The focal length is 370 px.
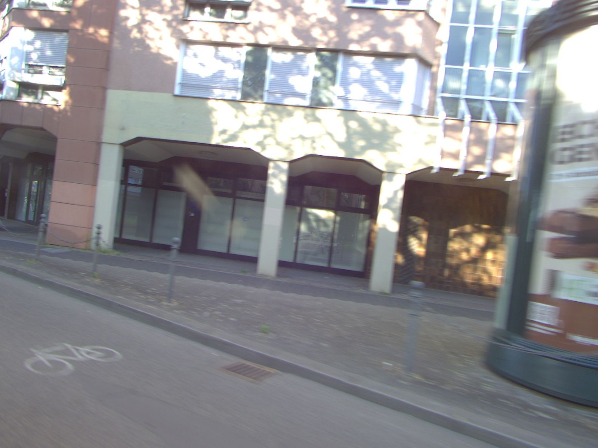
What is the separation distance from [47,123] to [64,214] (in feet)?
8.75

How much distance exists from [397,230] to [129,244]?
9.53 metres

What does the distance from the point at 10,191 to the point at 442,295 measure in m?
20.8

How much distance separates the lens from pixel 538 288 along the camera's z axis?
174 inches

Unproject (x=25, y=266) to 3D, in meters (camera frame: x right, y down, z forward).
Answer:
(-5.83, 0.87, 7.51)

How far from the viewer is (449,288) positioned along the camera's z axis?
40.2ft

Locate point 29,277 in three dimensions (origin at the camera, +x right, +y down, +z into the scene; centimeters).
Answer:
(-512, 99, 672)

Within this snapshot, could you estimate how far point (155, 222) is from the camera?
13.3 metres

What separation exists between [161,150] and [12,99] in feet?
14.8

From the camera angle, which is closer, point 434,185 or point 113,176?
point 113,176

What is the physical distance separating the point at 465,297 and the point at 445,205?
9.47 feet

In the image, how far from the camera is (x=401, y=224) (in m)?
12.4

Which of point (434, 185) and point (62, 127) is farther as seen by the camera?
point (434, 185)

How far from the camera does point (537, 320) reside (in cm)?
436

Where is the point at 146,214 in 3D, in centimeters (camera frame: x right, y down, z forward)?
(-564, -33, 1334)

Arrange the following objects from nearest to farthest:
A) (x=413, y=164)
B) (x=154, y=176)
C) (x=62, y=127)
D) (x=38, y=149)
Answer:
(x=413, y=164) → (x=62, y=127) → (x=38, y=149) → (x=154, y=176)

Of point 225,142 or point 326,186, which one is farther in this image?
point 326,186

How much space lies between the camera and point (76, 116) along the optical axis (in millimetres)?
10608

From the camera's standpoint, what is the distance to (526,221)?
15.0 ft

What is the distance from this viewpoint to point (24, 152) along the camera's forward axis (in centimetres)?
1434

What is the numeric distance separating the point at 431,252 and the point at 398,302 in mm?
3970

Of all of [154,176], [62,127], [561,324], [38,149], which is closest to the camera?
[561,324]

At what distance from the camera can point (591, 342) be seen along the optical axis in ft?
13.4
